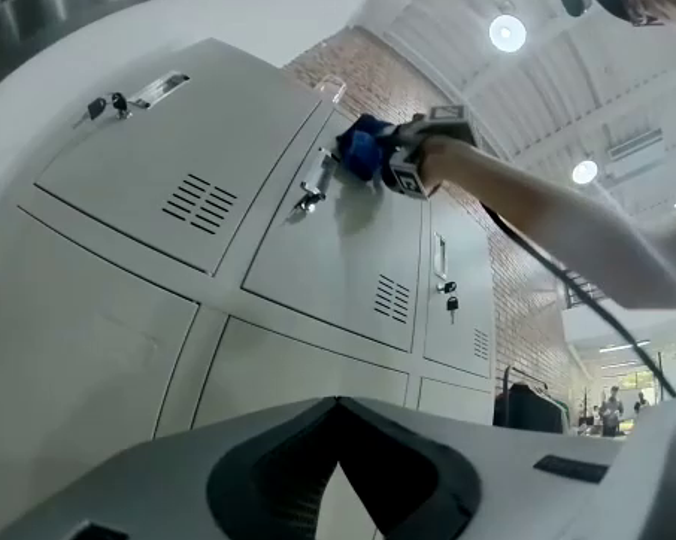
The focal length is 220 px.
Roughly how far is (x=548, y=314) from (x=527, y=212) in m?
3.521

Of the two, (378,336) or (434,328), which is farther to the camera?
(434,328)

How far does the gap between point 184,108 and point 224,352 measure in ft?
1.073

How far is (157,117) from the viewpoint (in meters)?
0.219

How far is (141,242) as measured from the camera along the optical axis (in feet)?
0.594

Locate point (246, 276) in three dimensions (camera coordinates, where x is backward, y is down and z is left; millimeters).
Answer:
(-228, 7, 96)

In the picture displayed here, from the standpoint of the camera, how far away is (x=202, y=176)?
0.233 m

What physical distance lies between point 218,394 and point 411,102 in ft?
8.361

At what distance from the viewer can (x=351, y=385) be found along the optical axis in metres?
0.250

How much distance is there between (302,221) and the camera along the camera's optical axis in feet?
0.939

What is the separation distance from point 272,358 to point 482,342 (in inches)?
17.90

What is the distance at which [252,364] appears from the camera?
0.666ft

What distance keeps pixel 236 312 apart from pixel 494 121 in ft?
16.114

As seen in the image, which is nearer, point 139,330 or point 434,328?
point 139,330

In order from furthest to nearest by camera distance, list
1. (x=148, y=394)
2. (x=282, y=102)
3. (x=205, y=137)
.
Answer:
(x=282, y=102) > (x=205, y=137) > (x=148, y=394)

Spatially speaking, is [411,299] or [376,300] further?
[411,299]

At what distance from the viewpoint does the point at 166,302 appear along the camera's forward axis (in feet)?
0.591

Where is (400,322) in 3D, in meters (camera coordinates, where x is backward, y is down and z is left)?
(-0.321, 0.078, -0.093)

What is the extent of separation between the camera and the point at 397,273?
35.0cm

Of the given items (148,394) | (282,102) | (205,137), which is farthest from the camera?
(282,102)

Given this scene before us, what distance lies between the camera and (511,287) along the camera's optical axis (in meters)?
1.716

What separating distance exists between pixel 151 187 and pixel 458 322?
52.4 centimetres

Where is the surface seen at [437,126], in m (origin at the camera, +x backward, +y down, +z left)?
(-0.275, -0.206, -0.140)
